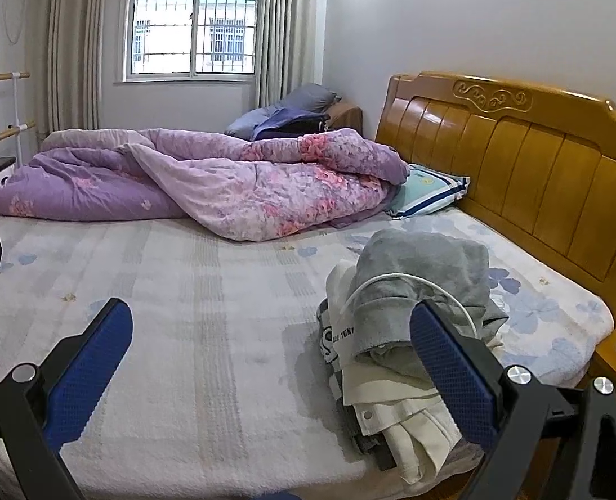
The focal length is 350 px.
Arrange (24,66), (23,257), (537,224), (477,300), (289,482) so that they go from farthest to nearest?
(24,66), (537,224), (23,257), (477,300), (289,482)

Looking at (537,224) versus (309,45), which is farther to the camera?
(309,45)

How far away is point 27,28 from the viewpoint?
196.0cm

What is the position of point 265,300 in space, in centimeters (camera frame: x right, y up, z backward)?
(-9.7, -11.8, -80.3)

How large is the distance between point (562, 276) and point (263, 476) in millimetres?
1074

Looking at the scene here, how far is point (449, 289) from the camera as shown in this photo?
515 millimetres

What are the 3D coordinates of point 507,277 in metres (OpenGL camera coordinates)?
(0.615, -0.101, -0.944)

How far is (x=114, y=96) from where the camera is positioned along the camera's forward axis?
107.26 inches

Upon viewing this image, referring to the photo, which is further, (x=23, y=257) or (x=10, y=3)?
(x=10, y=3)

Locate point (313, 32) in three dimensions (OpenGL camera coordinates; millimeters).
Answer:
(112, 2176, -3006)

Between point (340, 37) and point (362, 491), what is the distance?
3285 mm

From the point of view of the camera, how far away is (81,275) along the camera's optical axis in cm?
75.8

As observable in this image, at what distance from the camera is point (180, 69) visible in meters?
2.956

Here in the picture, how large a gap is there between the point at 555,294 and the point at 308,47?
10.418 ft

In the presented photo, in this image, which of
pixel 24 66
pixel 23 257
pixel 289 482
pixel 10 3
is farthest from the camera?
pixel 24 66

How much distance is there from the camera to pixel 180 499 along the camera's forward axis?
0.382 meters

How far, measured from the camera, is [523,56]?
3.570ft

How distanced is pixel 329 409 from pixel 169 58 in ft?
11.384

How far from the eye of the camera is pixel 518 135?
1.114 m

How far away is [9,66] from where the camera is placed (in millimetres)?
1864

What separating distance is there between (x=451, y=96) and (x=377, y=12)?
120.8cm

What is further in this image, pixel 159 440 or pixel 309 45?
pixel 309 45

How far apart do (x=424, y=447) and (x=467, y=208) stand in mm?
1186
